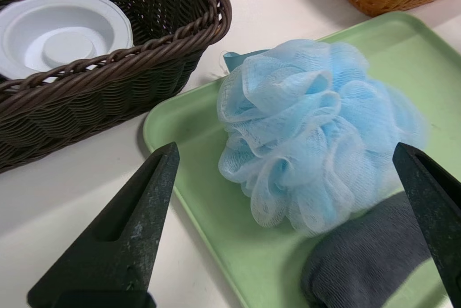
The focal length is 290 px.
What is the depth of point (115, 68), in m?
0.164
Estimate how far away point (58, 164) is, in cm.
23.1
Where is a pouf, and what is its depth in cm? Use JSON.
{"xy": [307, 129], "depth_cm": 16.0}
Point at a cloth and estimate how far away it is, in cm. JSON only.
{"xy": [361, 263], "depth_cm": 19.1}
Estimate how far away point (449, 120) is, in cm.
31.7
